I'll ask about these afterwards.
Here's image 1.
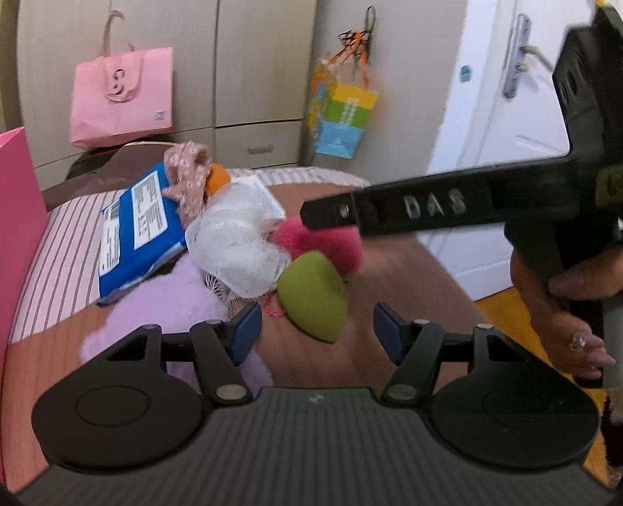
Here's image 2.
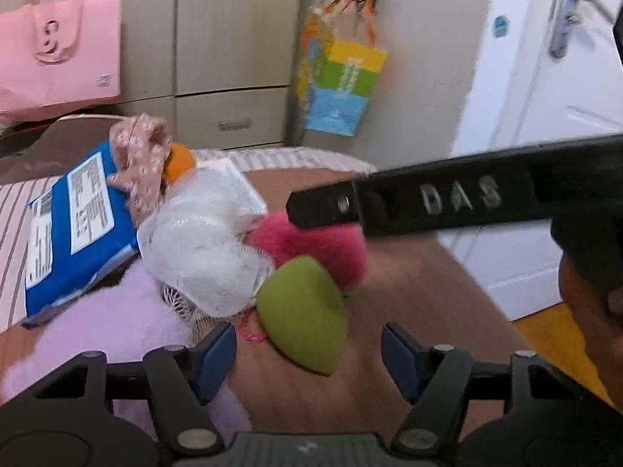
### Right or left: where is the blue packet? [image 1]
Left.

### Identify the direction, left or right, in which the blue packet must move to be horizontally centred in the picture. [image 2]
Right.

